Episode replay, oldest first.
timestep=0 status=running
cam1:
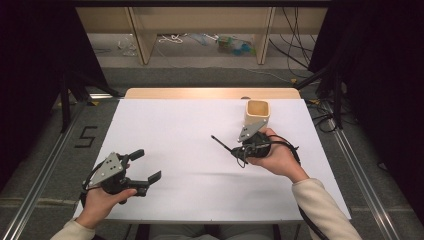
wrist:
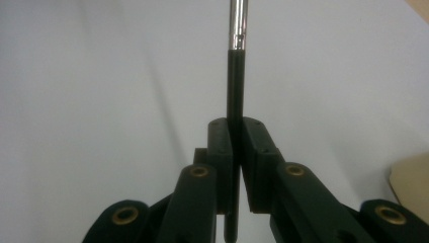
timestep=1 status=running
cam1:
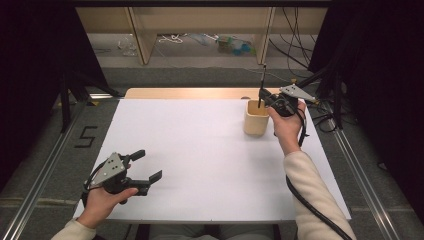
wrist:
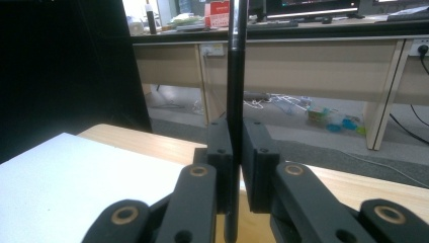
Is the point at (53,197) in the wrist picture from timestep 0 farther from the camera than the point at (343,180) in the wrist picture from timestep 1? No.
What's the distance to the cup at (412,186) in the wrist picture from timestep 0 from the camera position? 17.5 centimetres.
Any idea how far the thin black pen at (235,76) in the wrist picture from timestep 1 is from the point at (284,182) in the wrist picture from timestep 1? 5.0 centimetres.
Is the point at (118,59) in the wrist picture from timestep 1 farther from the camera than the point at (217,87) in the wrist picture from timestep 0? Yes.
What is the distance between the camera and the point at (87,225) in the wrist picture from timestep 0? 16.7 centimetres.
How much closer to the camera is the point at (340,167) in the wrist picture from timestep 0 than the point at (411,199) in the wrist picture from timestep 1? 9.8 centimetres.
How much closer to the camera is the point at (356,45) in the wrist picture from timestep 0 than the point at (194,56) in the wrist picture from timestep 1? 127.5 centimetres.
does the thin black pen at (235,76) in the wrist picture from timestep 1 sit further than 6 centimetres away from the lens Yes.
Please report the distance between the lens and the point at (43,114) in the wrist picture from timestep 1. 85.6 centimetres.
